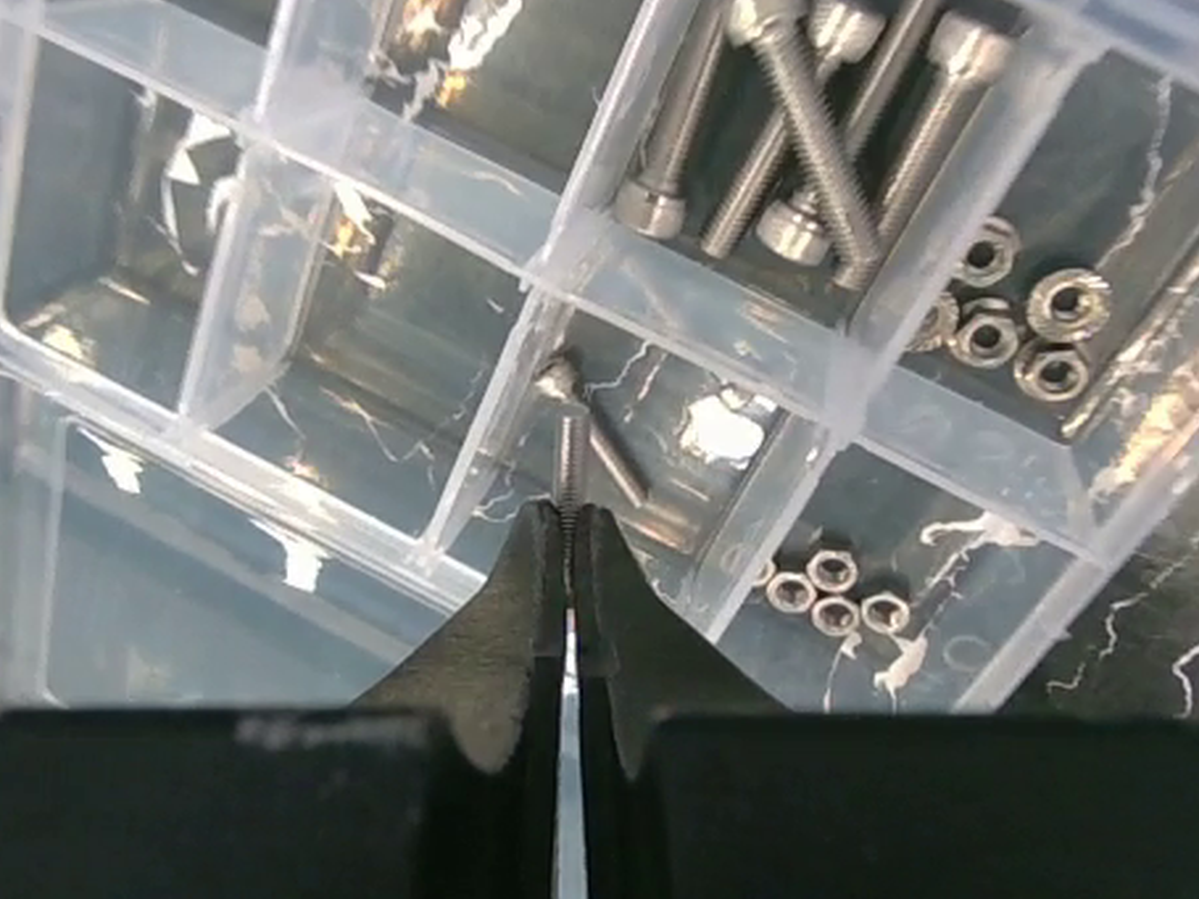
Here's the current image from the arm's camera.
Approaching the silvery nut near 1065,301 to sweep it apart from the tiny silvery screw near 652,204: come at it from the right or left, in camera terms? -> left
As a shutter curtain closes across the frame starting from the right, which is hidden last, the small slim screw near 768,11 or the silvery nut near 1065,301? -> the small slim screw
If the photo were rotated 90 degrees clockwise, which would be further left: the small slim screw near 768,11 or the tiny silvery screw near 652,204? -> the tiny silvery screw
